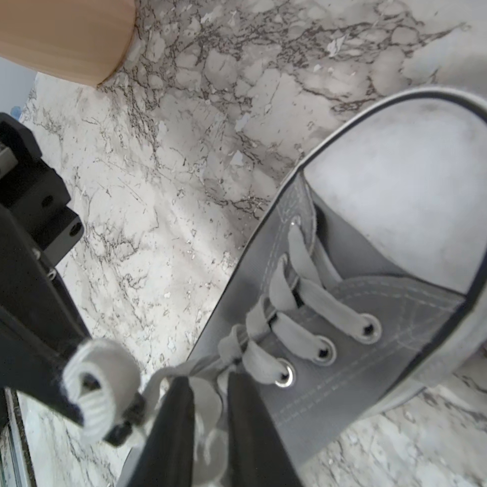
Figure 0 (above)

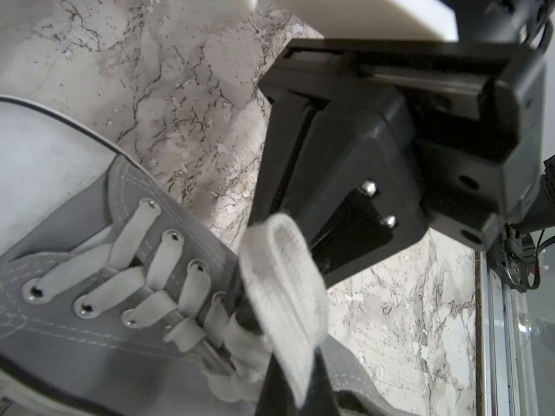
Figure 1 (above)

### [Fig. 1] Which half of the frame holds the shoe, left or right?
left

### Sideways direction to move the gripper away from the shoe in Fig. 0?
left

